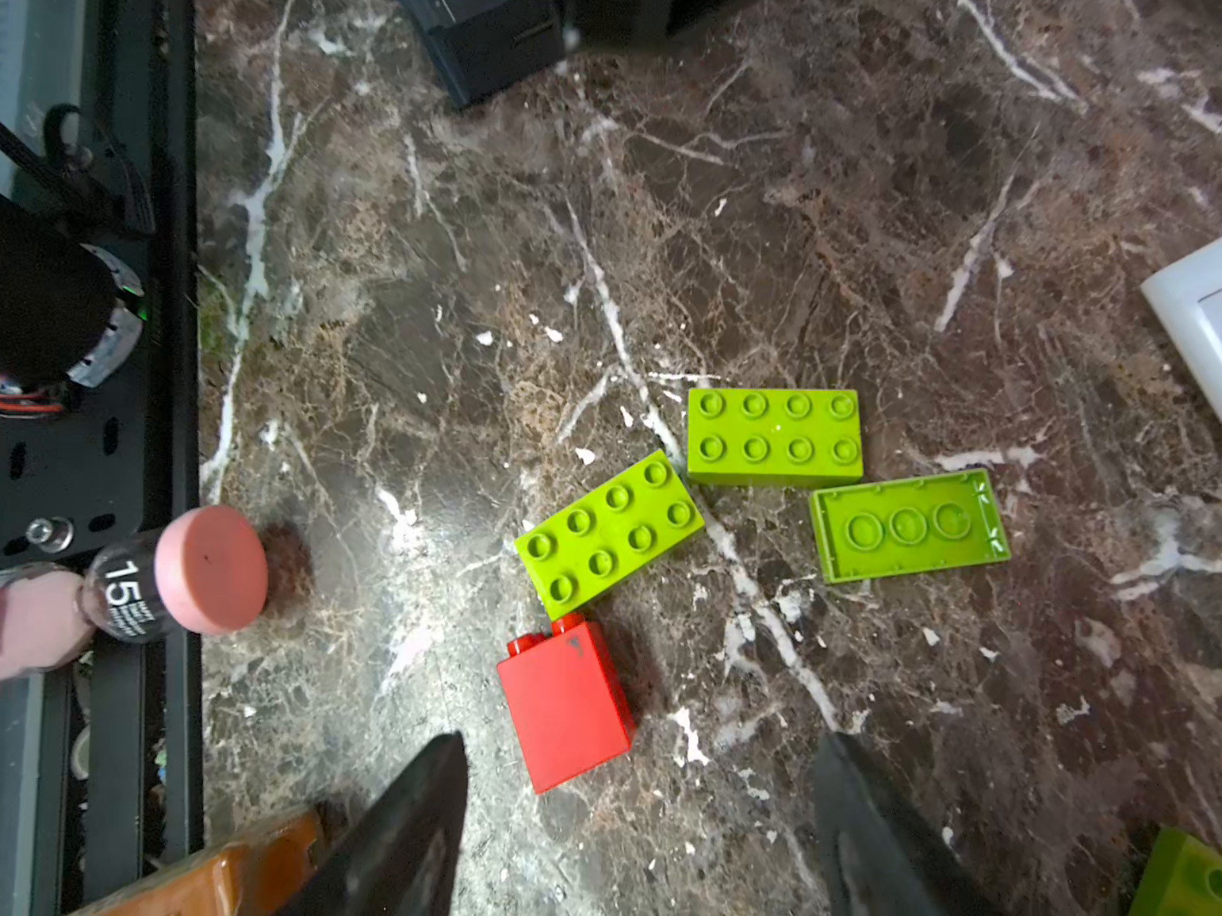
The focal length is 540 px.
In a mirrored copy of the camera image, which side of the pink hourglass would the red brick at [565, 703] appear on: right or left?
left
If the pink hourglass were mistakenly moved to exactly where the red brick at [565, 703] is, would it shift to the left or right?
right
